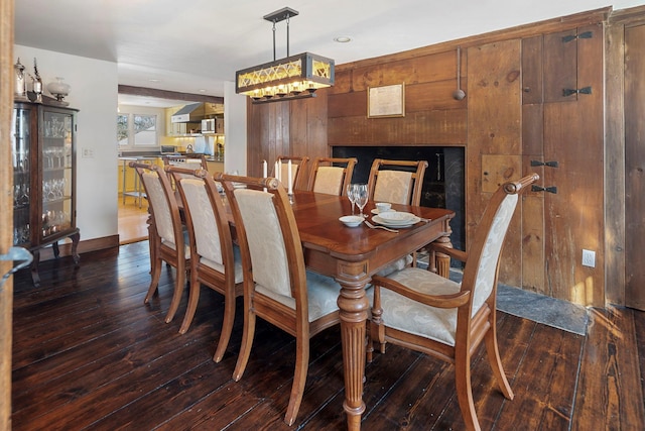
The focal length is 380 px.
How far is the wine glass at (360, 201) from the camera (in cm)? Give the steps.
Opposite edges: (361, 184), (361, 215)
Actual size ≈ 17.1 cm
Size in pixels = 215 - 184 = 31 px
Depth = focal length * actual size / size in pixels = 380 * 17.1 / 31 = 209.6 cm
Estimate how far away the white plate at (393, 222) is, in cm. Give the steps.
Opposite edges: (372, 220), (421, 221)
Actual size ≈ 23.8 cm
Size in pixels = sqrt((421 - 372)^2 + (221 - 220)^2) = 49 px
Depth = focal length * actual size / size in pixels = 380 * 23.8 / 49 = 184.6 cm
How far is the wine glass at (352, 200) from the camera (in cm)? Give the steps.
Opposite edges: (350, 183), (351, 214)
Actual size ≈ 16.9 cm
Size in pixels = sqrt((351 - 350)^2 + (214 - 183)^2) = 31 px
Depth = focal length * actual size / size in pixels = 380 * 16.9 / 31 = 207.2 cm
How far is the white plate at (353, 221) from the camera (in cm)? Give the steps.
Opposite edges: (338, 220), (364, 220)
Actual size ≈ 12.9 cm
Size in pixels = 364 - 338 = 26 px
Depth = focal length * actual size / size in pixels = 380 * 12.9 / 26 = 188.5 cm
